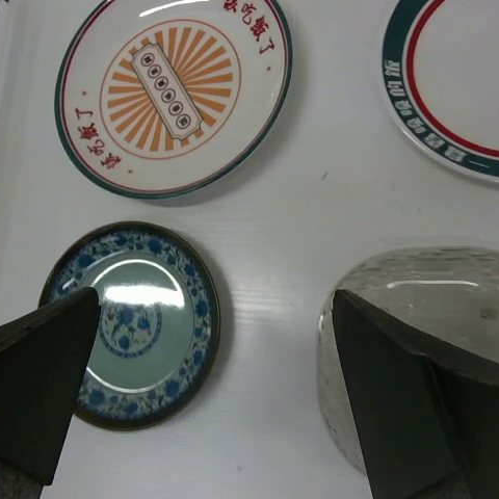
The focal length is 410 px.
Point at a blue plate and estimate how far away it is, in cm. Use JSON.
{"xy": [159, 327], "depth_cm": 30.1}
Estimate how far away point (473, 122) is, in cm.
26.8
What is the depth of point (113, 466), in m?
0.294
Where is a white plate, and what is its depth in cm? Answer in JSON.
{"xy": [173, 88], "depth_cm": 33.6}
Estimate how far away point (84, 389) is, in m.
0.303
